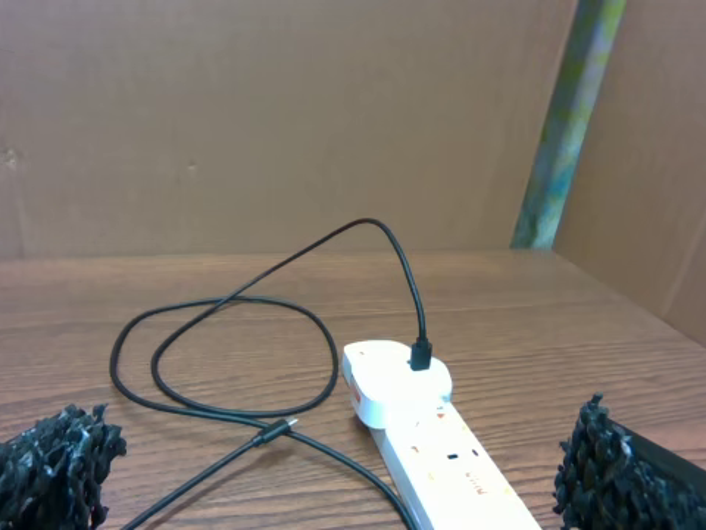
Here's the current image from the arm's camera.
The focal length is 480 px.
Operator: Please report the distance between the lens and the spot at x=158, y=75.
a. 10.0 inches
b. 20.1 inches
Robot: b
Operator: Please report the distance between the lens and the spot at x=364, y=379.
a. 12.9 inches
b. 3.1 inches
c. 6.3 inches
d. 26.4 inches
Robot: a
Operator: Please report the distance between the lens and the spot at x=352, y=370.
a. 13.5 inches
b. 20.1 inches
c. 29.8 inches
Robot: a
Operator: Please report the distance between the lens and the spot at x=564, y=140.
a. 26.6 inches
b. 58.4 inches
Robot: a
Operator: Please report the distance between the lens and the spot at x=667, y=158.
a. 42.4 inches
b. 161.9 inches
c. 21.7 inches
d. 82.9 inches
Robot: c
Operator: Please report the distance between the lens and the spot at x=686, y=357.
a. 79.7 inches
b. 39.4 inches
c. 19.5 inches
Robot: c
